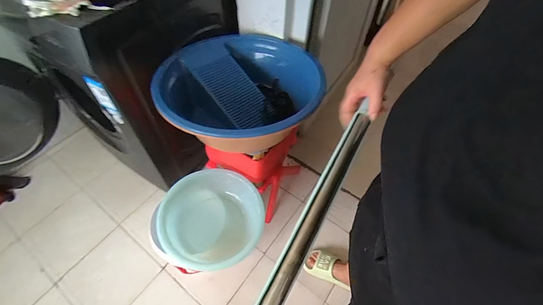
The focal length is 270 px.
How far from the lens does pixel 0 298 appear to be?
1.080m

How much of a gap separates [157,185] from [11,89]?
2.170 feet

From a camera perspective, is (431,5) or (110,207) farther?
(110,207)

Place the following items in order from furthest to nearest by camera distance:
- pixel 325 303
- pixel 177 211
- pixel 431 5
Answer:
pixel 325 303, pixel 177 211, pixel 431 5

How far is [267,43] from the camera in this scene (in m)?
0.941

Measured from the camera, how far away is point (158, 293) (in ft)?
3.486

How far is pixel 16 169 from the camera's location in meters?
1.368

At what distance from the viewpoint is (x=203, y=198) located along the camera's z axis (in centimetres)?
94.3

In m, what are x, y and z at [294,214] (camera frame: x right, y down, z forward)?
(0.111, 0.295, 1.278)

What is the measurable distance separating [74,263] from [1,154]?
21.06 inches

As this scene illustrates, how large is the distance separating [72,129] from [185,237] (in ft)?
3.480

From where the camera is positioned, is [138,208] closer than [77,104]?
No

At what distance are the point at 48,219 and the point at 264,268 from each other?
1054 mm

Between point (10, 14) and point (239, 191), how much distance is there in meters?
0.950

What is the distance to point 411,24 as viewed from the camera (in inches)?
16.07

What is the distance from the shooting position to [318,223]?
0.438 m

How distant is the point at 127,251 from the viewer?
47.84 inches

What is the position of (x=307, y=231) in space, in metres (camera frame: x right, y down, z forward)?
(0.058, 0.126, 0.430)

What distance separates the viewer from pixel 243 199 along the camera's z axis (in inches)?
36.23

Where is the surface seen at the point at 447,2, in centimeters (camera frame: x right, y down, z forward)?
(25.1, -21.4, 38.2)

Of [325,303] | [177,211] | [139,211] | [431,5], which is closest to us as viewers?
[431,5]

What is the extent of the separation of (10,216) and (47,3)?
1188mm

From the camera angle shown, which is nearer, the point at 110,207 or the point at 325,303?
the point at 325,303
